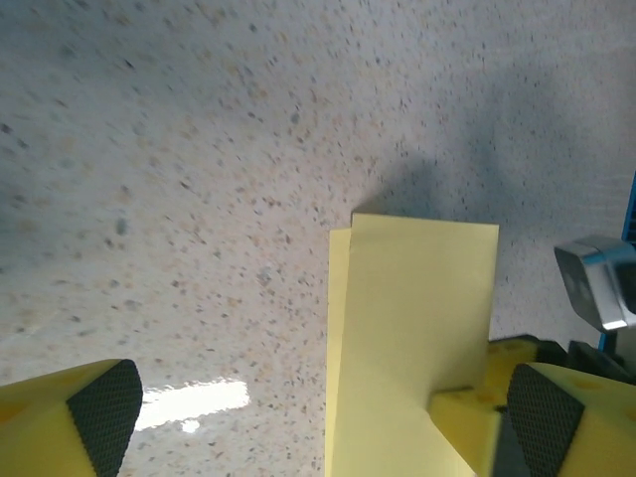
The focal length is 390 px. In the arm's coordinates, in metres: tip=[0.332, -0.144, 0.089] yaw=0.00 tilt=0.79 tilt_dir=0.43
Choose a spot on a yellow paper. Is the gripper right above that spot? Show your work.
Yellow paper: at (420, 277)
Going straight down, the gripper lands at: (189, 300)
Gap right in the picture: about 0.111 m
Gap up in the picture: about -0.005 m, ignoring height (the point only appears above the landing spot because of the viewpoint)
Picture right, in the arm's axes = (cos(yaw), sin(yaw)) = (cos(0.00), sin(0.00)) = (1.000, 0.000)
Picture up, in the arm's axes = (-sin(yaw), cos(yaw)) = (0.000, 1.000)
Move = gap right * picture right + gap up * picture up = 0.111 * (1.000, 0.000) + (-0.005) * (0.000, 1.000) = (0.111, -0.005) m
Goal = tip + move = (0.332, -0.144) + (0.111, -0.005) = (0.443, -0.149) m
Length of the move = sqrt(0.111^2 + (-0.005)^2) = 0.111 m
Lined up (within 0.02 m)? 0.111 >= 0.02, so no
